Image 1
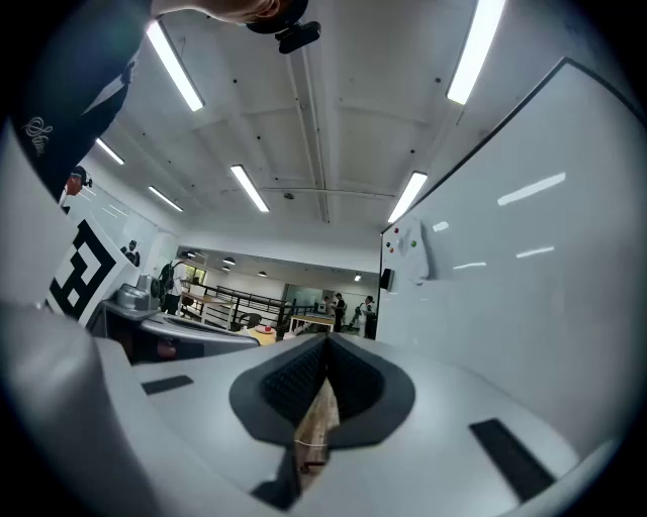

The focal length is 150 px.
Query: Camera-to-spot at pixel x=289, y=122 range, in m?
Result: That's 1.76 m.
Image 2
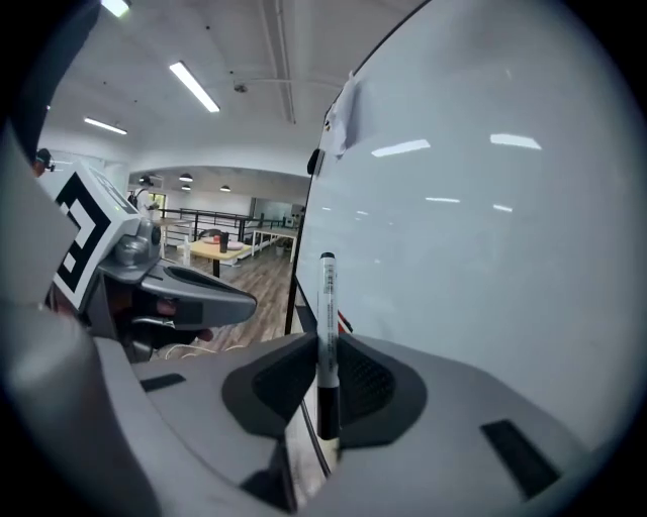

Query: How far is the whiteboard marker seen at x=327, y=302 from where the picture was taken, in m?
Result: Roughly 0.12 m from the viewpoint.
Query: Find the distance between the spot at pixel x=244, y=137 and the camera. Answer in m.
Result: The depth is 2.55 m.
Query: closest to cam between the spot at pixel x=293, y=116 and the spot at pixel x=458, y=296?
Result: The spot at pixel x=458, y=296 is the nearer one.
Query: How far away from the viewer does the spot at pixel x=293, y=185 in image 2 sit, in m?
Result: Estimated at 4.20 m.
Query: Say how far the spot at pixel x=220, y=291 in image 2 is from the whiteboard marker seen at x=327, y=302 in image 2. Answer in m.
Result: Best guess: 0.09 m.
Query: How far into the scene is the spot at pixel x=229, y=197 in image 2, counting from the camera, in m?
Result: Around 4.03 m.
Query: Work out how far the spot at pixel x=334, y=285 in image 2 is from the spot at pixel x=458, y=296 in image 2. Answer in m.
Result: About 0.12 m, straight-line.
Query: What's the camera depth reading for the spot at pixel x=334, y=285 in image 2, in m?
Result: Roughly 0.12 m.
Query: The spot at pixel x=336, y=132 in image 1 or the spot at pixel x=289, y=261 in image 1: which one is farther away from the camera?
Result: That's the spot at pixel x=289, y=261 in image 1.
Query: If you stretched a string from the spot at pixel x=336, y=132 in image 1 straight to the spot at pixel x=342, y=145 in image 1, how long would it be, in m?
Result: It's about 0.23 m.
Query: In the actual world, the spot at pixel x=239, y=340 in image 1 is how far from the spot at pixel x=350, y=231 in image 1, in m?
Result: Somewhere around 3.86 m.
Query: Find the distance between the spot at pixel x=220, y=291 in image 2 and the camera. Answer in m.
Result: It's about 0.11 m away.
